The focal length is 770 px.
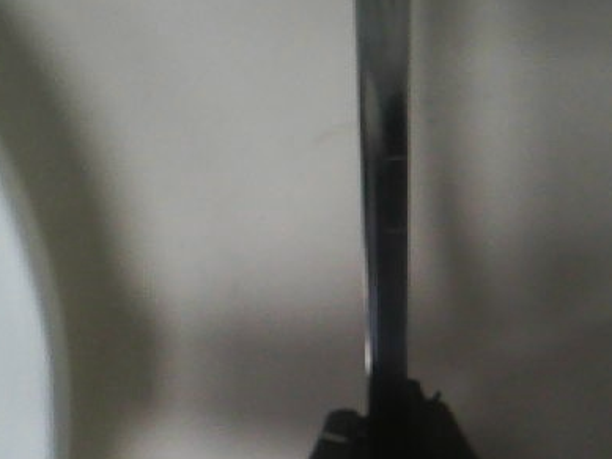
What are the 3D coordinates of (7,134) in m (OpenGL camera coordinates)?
(-0.054, 0.017, -0.149)

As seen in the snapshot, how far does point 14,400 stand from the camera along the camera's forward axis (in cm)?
14.9

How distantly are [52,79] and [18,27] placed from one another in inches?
0.43

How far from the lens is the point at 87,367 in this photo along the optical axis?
15.1 cm

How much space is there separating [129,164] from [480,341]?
0.235ft

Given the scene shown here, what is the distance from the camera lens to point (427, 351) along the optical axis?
13.9 centimetres

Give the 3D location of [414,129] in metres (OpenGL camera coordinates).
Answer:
(0.019, 0.018, -0.136)

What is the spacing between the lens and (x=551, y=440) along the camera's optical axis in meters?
0.136

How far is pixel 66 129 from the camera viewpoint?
0.148m

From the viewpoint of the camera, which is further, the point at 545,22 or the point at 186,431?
the point at 186,431

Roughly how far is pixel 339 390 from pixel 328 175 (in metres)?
0.040

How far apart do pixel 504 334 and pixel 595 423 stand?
23 mm

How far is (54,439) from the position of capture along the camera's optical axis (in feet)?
0.462

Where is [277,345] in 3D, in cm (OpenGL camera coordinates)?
(-0.5, -2.2, -14.5)

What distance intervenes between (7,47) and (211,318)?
6.1 cm

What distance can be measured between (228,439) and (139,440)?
18mm

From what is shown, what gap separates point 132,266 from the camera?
0.148 m

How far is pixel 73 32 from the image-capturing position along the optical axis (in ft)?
0.477

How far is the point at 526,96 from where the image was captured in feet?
0.430
